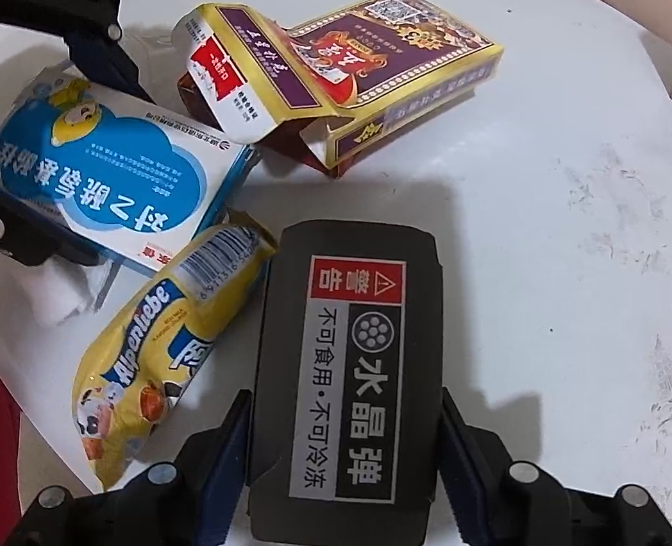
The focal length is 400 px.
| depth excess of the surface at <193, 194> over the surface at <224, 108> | 1.2 inches. |
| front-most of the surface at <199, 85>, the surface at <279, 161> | The surface at <199, 85>. |
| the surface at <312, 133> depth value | 4.7 inches. |
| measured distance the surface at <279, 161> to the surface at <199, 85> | 2.4 inches. |
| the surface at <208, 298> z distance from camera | 4.4 inches. |
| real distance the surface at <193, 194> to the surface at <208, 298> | 1.6 inches. |
